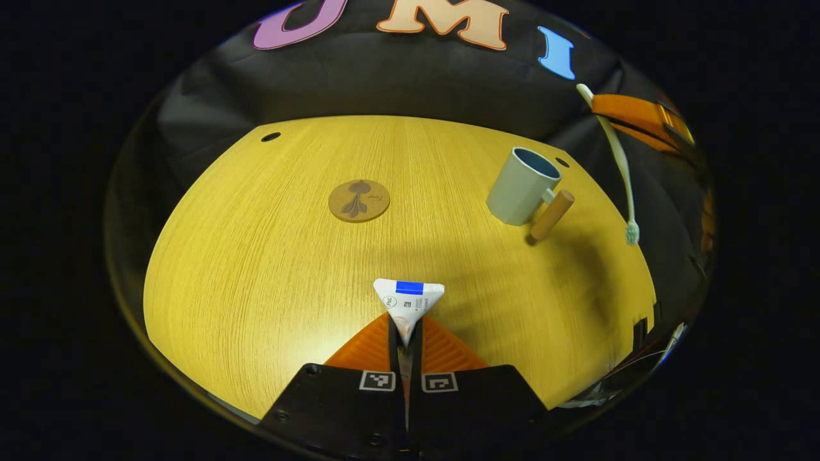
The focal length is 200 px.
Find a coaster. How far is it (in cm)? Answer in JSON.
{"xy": [360, 197], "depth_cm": 27.3}
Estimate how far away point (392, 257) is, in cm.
22.6
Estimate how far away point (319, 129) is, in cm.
41.1
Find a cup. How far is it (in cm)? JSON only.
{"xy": [528, 180], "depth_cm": 21.8}
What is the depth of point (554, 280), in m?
0.23
